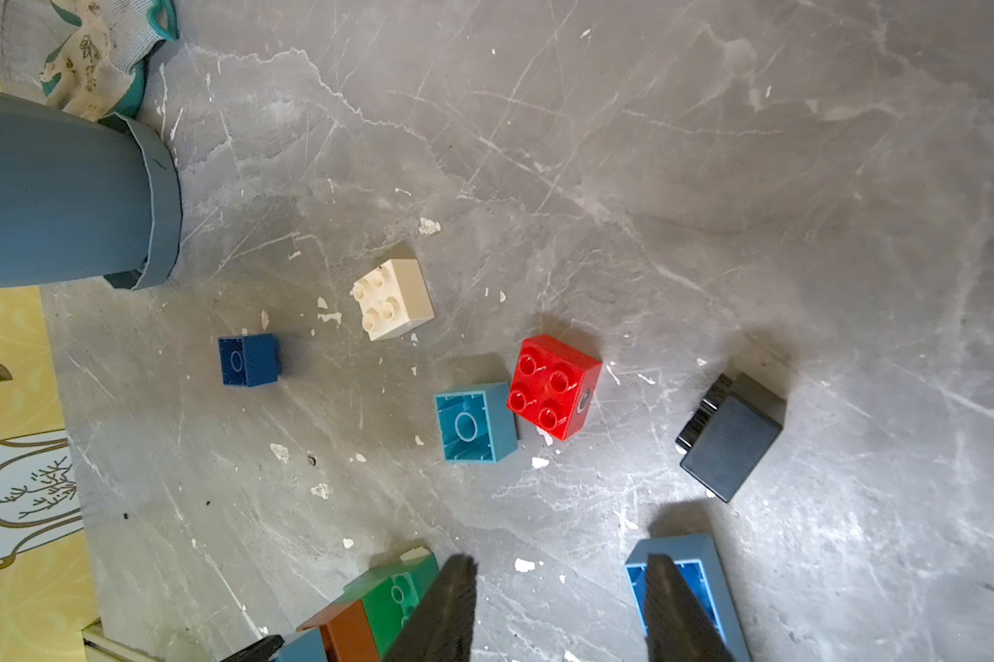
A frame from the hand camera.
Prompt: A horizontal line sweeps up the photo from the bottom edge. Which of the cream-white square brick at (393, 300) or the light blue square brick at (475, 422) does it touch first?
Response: The light blue square brick

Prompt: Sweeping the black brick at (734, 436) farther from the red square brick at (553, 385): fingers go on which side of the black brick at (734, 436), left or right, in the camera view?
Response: Left

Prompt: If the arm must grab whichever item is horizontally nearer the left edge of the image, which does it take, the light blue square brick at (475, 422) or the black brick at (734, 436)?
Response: The light blue square brick

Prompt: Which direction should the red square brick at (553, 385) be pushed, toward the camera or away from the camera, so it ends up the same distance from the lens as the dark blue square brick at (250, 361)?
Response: Away from the camera

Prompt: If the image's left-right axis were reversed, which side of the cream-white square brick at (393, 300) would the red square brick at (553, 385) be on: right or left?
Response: Left

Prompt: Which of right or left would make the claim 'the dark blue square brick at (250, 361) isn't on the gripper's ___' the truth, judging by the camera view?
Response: Right

